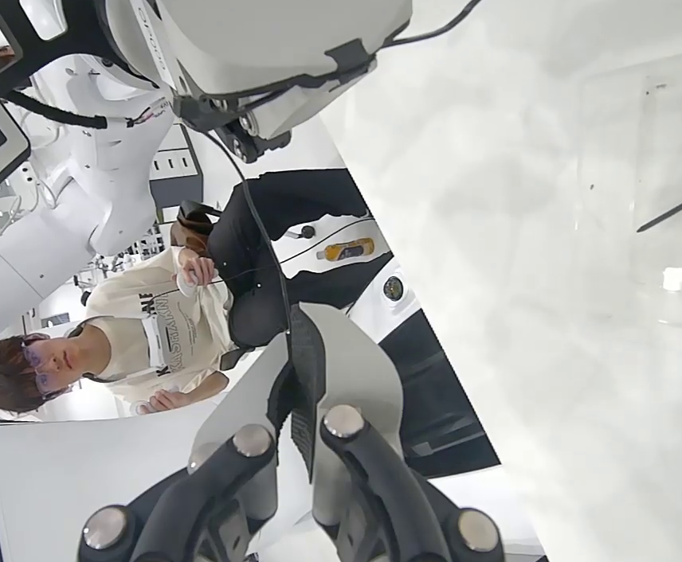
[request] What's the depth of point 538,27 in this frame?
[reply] 8.1 in
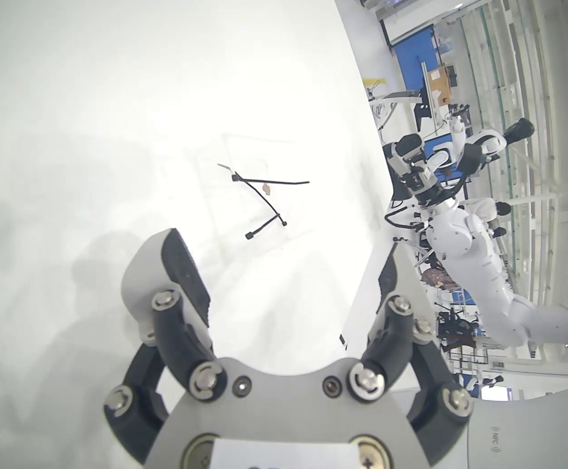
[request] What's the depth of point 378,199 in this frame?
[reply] 21.9 in
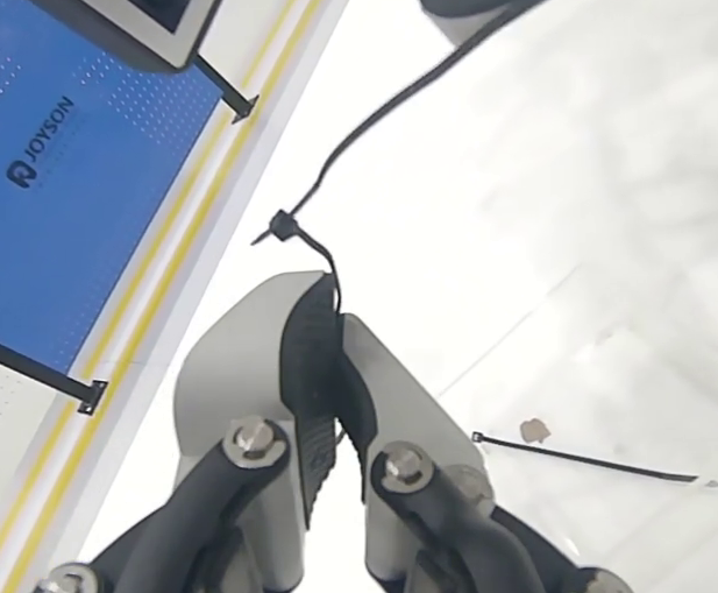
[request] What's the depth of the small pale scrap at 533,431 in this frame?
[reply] 9.9 in
